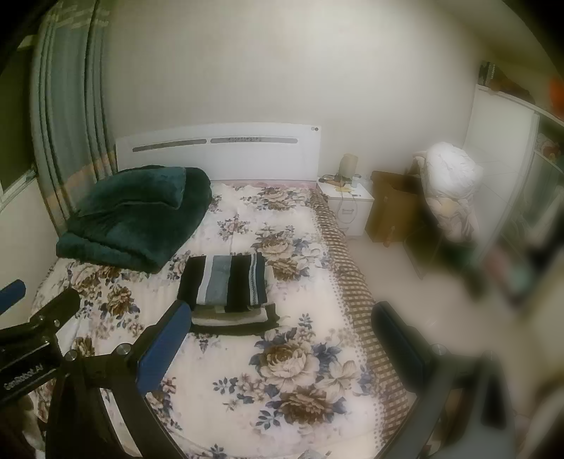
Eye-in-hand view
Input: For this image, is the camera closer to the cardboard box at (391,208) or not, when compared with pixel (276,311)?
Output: No
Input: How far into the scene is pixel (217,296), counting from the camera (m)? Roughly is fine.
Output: 0.6m
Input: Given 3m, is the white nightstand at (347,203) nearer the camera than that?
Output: Yes
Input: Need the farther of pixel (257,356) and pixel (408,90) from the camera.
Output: Pixel (408,90)
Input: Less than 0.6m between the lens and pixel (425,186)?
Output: No
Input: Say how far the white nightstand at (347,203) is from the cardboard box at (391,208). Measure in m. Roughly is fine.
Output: 0.4m
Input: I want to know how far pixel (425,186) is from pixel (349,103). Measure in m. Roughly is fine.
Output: 0.9m
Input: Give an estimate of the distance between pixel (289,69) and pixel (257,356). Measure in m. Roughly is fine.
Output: 1.8m
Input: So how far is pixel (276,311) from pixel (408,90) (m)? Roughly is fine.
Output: 2.1m
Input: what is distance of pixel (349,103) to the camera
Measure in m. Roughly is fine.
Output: 1.4m
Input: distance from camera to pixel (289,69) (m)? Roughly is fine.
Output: 1.2m
